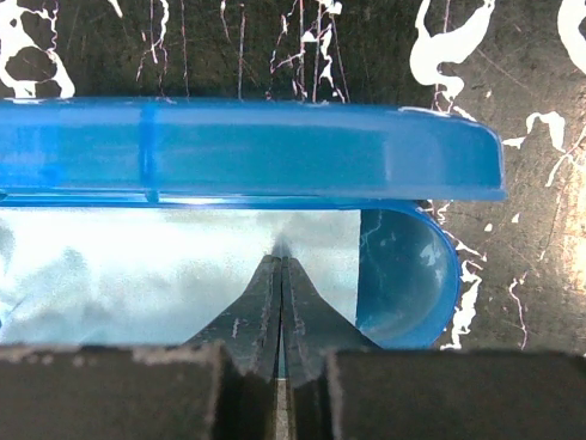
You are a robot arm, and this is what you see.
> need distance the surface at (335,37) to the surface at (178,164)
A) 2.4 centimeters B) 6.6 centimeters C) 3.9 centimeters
B
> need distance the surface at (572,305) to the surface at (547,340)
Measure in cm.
1.4 centimeters
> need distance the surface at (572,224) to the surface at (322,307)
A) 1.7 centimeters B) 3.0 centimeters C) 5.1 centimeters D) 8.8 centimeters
D
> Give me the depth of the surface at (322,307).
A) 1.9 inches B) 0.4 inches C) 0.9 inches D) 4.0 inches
D
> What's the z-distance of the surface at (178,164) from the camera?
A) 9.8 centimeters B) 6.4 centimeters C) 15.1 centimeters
A
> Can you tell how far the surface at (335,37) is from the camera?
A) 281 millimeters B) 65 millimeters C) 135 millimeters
C
